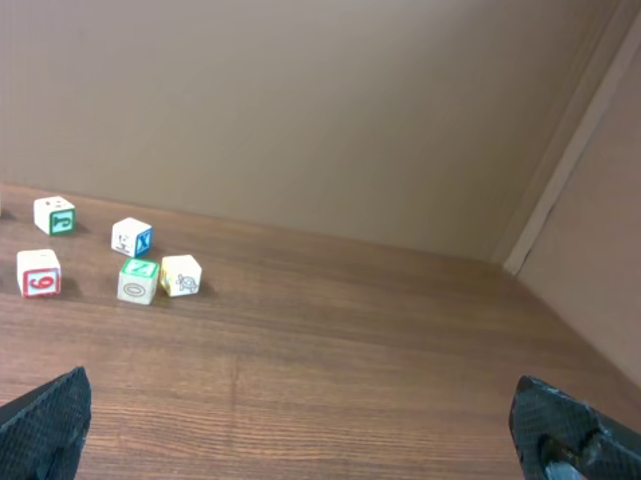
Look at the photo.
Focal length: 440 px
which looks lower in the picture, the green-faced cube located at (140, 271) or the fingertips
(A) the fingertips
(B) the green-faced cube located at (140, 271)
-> (A) the fingertips
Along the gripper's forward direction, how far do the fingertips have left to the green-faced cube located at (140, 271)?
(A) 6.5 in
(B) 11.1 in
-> (B) 11.1 in
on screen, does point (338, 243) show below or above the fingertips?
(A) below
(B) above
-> (B) above
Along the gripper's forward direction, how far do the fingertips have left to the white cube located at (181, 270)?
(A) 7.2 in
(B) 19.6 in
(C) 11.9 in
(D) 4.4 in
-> (C) 11.9 in
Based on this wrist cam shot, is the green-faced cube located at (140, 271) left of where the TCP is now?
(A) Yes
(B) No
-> (A) Yes
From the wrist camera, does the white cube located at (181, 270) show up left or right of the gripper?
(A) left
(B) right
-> (A) left
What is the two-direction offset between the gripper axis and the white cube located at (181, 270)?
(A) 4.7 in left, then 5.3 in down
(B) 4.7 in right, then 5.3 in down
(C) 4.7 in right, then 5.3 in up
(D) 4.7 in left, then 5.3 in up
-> (A) 4.7 in left, then 5.3 in down
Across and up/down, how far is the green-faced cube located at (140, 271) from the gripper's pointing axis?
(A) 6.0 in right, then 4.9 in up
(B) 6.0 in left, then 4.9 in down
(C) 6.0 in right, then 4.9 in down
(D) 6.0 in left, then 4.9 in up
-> (B) 6.0 in left, then 4.9 in down
